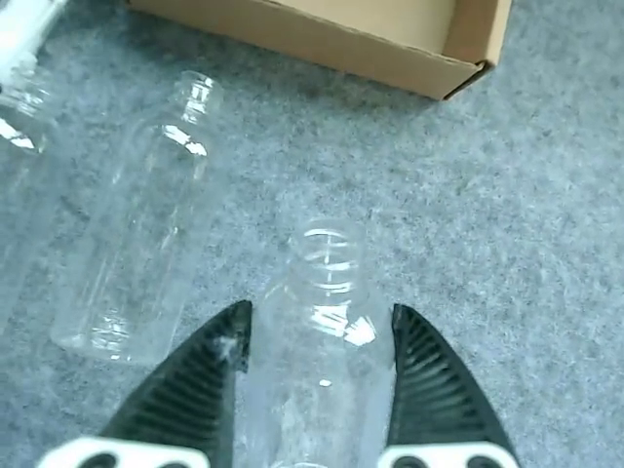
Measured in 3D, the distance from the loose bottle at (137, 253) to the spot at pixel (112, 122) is 5.8 centimeters.
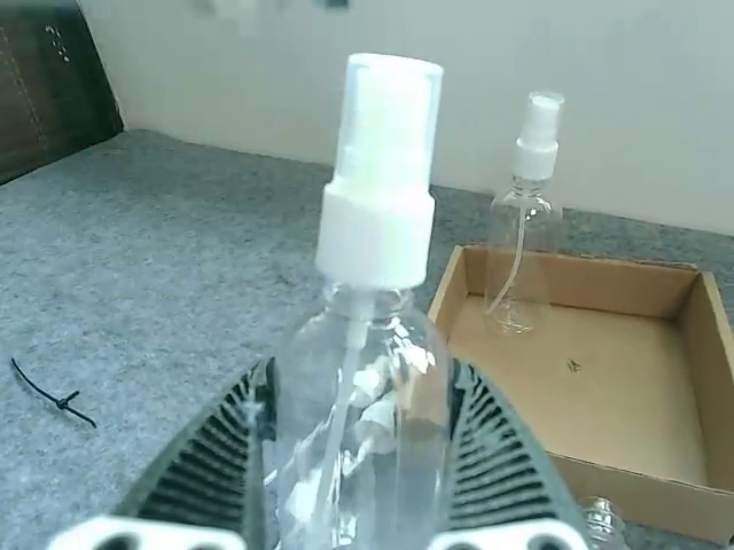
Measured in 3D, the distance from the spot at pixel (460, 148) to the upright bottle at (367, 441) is 41.3 centimeters.
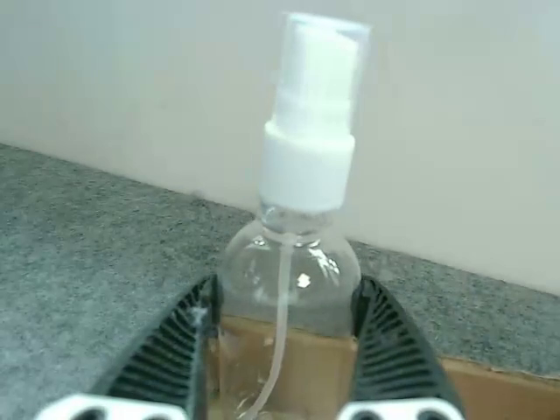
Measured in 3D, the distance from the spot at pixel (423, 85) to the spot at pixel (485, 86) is 3.3 centimeters.
